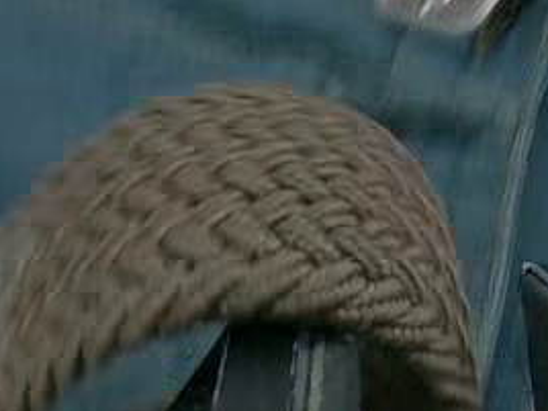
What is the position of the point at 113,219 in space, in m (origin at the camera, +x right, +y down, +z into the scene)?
(-0.015, 0.001, 0.080)

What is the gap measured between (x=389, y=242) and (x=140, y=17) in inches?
7.06

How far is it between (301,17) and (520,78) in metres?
0.07

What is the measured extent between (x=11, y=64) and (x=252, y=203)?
18.0 centimetres

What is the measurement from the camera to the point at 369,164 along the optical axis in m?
0.09

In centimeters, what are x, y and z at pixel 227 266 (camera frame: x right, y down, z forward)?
(-0.4, 0.5, 7.3)

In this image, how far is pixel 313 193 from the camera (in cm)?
8.2

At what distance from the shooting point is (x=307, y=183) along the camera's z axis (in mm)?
83

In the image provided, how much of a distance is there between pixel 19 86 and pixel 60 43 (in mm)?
18

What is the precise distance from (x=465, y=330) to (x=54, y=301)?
0.145 ft

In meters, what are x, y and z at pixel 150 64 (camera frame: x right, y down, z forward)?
(-0.034, -0.039, 0.237)

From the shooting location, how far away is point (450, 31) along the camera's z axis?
0.748 feet

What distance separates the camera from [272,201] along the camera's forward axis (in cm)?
7.9

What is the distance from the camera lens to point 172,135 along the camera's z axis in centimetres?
8.8

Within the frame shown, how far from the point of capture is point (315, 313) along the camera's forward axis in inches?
2.90

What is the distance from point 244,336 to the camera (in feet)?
0.24

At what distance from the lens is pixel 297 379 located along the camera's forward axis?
69 millimetres
